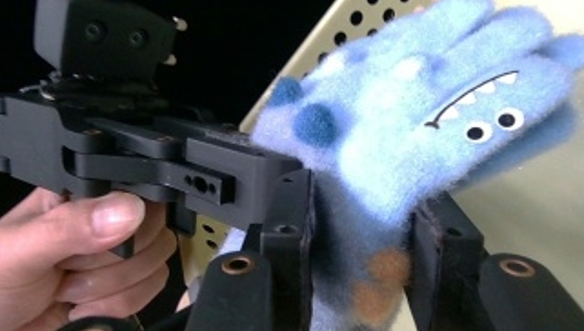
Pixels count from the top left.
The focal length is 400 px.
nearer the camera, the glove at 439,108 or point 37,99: glove at 439,108
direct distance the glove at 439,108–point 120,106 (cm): 13.8
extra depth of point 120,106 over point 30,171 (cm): 2.5
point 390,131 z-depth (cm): 9.3
